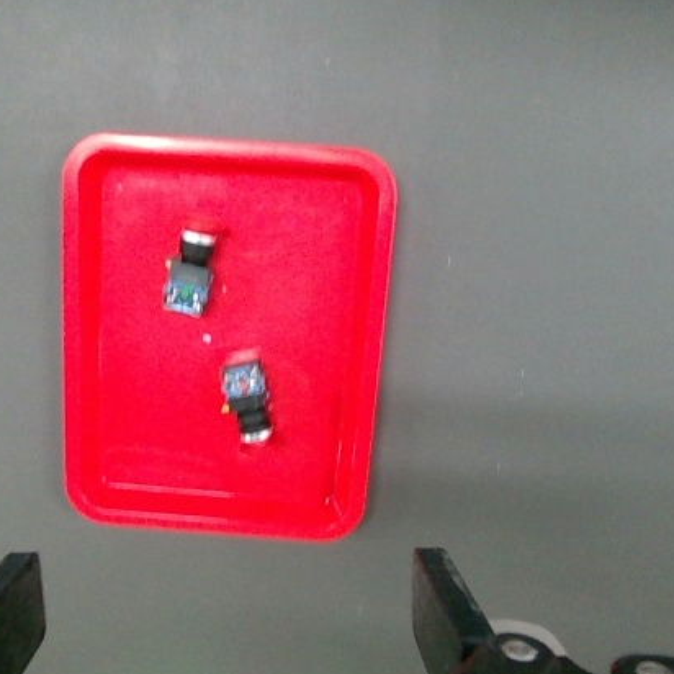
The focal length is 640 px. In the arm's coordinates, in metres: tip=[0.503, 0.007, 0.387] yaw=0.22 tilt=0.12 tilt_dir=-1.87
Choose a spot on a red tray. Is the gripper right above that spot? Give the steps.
Red tray: at (300, 215)
Spot straight below the gripper: (284, 338)
Error right in the image: about 0.015 m
Error up in the image: about 0.103 m
Image right, in the arm's axes = (cos(yaw), sin(yaw)) = (cos(0.22), sin(0.22)) = (0.976, 0.218)
Image up, in the arm's axes = (-sin(yaw), cos(yaw)) = (-0.218, 0.976)
Move = error right * image right + error up * image up = 0.015 * (0.976, 0.218) + 0.103 * (-0.218, 0.976) = (-0.008, 0.104) m
Target = tip + move = (0.503, 0.007) + (-0.008, 0.104) = (0.495, 0.111) m
Distance to move = sqrt((-0.008)^2 + 0.104^2) = 0.104 m
Lined up (within 0.02 m)? 0.104 >= 0.02, so no
